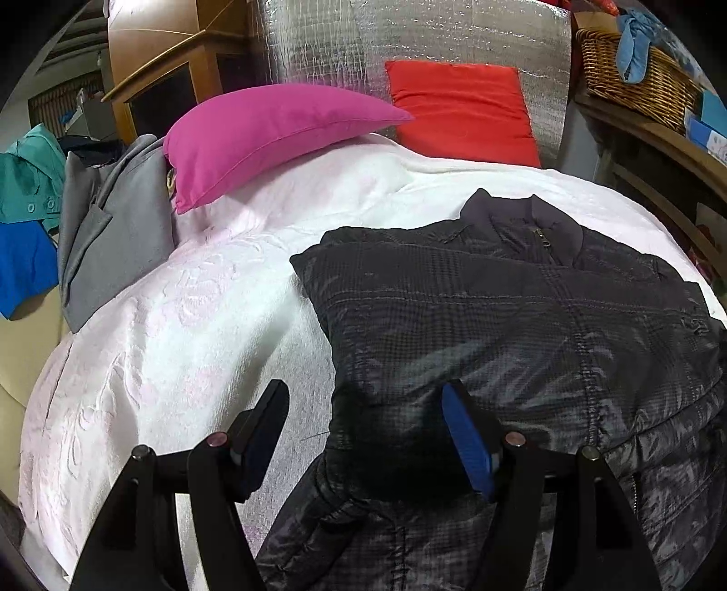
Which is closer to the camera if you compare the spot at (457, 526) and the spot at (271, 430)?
the spot at (271, 430)
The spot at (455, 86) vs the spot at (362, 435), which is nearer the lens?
the spot at (362, 435)
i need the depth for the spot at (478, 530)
10.6 centimetres
